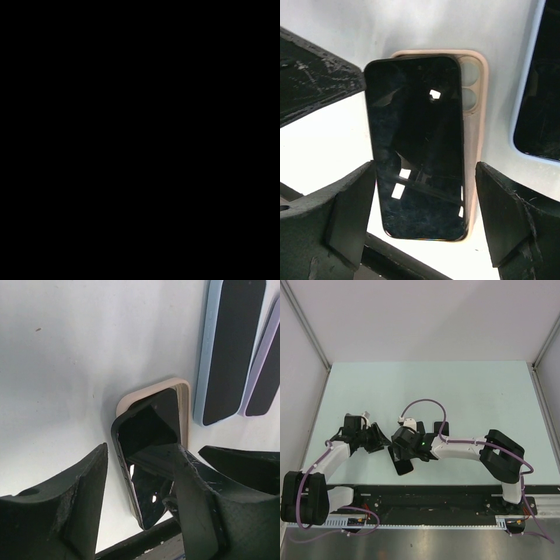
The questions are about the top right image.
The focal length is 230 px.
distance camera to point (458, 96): 159 mm
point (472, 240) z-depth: 195 mm
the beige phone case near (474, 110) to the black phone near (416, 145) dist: 51 mm
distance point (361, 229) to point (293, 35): 99 mm
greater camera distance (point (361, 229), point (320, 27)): Point (320, 27)
